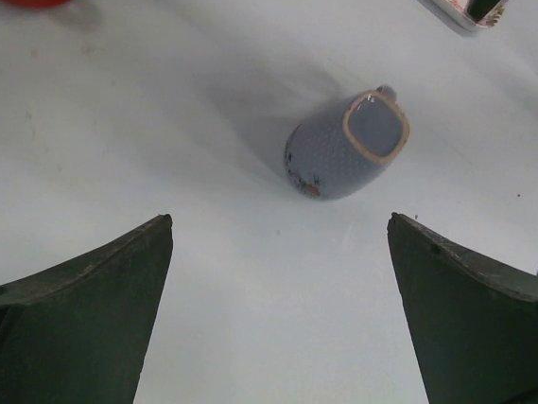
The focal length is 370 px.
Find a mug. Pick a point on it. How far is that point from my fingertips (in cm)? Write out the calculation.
Where the fingertips would meet: at (280, 223), depth ≈ 14.9 cm
Mug: at (348, 143), depth ≈ 21.8 cm
Ahead = object depth − fingertip depth = 21.8 − 14.9 = 6.9 cm
Right of the fingertips ≈ 3.9 cm
Down from the fingertips ≈ -3.9 cm
Straight-line distance = √(ahead² + right² + down²) = √(6.9² + 3.9² + (-3.9)²) = 8.8 cm
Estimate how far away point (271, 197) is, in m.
0.288
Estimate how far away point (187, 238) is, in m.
0.265
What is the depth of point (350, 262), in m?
0.296
